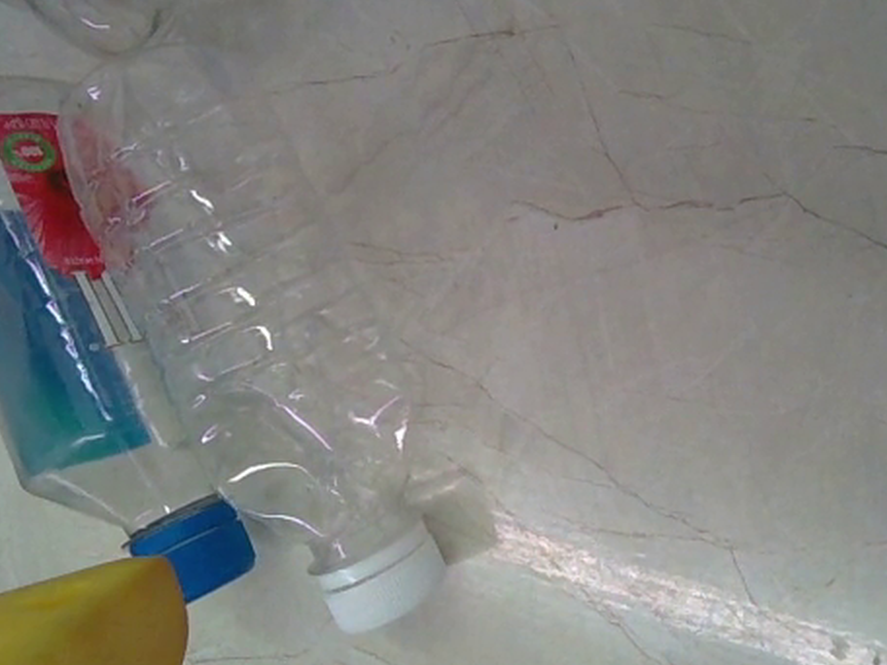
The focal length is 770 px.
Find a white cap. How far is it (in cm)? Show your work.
Position in the image: (374, 592)
Edges: (332, 610), (439, 552)
Apparent span = sqrt((439 - 332)^2 + (610 - 552)^2) = 122 px
Physical span ≈ 3.1 cm
Distance = focal length * physical span / apparent span = 770 * 3.1 / 122 = 19.6 cm
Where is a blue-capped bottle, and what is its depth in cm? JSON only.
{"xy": [59, 352], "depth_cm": 20.4}
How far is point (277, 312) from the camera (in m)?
0.232
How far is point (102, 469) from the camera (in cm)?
20.7
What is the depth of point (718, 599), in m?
0.188
